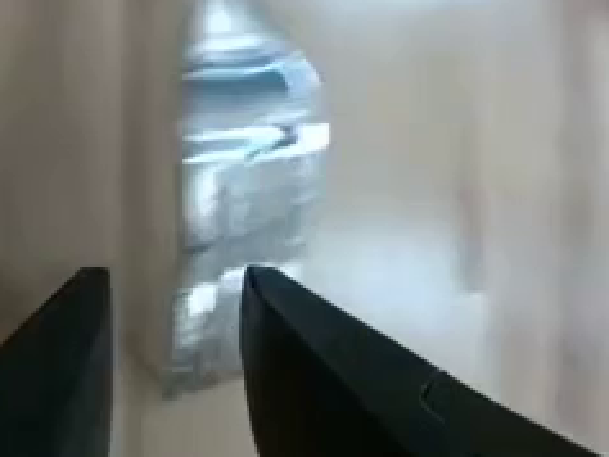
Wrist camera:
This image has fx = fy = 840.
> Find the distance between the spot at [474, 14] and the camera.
That's 0.187 m.
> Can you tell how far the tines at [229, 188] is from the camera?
It's 0.123 m away.
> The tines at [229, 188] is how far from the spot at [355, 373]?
They're about 0.049 m apart.
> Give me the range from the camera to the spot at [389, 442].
I'd estimate 0.071 m.
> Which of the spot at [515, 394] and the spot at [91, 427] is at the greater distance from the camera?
The spot at [515, 394] is the more distant one.
